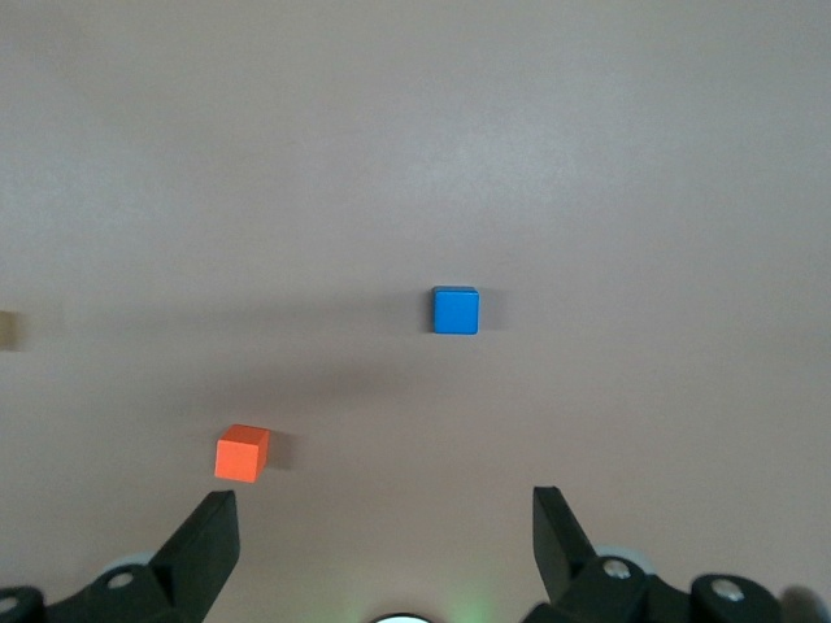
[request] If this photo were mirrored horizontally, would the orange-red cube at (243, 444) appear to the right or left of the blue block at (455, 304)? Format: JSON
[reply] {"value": "right"}
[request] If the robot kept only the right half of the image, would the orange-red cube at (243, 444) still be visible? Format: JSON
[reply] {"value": "no"}
